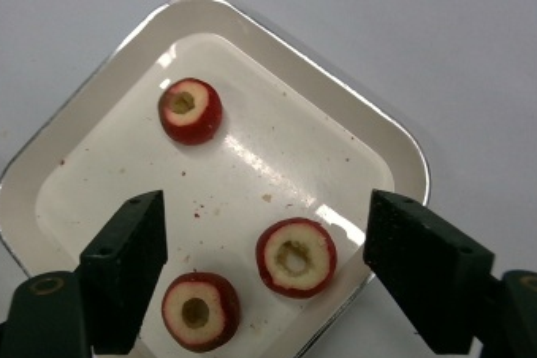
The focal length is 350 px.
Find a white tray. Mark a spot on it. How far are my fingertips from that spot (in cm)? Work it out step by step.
Where the fingertips would meet: pixel (262, 209), depth ≈ 11.2 cm
White tray: pixel (306, 148), depth ≈ 15.4 cm
Ahead = object depth - fingertip depth = 15.4 - 11.2 = 4.2 cm
Right of the fingertips ≈ 2.3 cm
Down from the fingertips ≈ -2.5 cm
Total distance = √(ahead² + right² + down²) = √(4.2² + 2.3² + (-2.5)²) = 5.4 cm
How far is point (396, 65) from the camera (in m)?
0.158
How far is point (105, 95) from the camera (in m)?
0.172
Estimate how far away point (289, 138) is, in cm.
15.7
